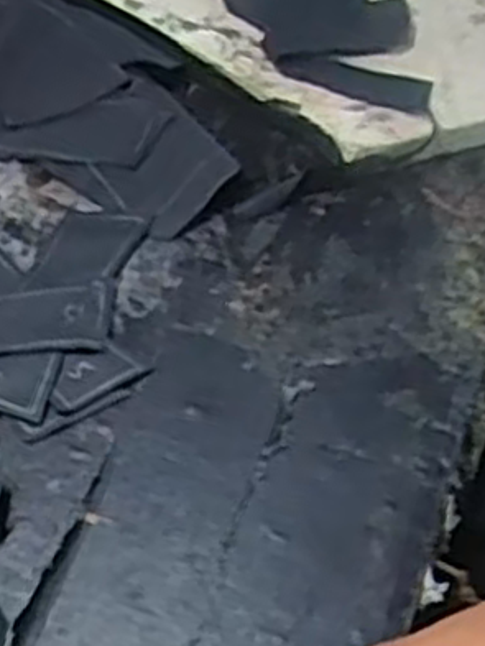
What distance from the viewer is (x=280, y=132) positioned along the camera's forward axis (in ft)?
2.179

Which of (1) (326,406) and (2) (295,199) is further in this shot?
(2) (295,199)

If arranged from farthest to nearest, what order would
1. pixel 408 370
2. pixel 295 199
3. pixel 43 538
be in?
pixel 295 199
pixel 408 370
pixel 43 538

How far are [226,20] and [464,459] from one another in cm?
32.6

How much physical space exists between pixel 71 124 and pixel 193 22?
4.14 inches

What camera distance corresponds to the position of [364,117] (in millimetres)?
649

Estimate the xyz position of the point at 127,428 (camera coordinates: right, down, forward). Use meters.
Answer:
(-0.054, 0.050, 0.533)

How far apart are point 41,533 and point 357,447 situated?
0.147 metres

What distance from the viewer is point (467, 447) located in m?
0.534

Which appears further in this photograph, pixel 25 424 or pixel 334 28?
pixel 334 28

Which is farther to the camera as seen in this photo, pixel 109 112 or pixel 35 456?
pixel 109 112

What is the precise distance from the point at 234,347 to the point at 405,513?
122mm

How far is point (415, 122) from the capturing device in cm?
64.1

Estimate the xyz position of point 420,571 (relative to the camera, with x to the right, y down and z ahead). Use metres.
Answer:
(0.074, 0.105, 0.482)

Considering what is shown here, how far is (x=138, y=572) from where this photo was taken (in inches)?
18.92

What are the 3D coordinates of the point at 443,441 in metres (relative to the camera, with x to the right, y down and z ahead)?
(0.091, 0.054, 0.523)

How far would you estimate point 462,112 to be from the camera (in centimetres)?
64.3

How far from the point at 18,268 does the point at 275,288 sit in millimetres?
136

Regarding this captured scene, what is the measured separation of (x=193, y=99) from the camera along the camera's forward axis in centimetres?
68.8

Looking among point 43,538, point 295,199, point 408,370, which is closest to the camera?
point 43,538

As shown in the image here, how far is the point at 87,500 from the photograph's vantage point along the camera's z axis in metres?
0.505

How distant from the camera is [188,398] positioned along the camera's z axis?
1.780 feet

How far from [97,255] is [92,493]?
0.476 feet
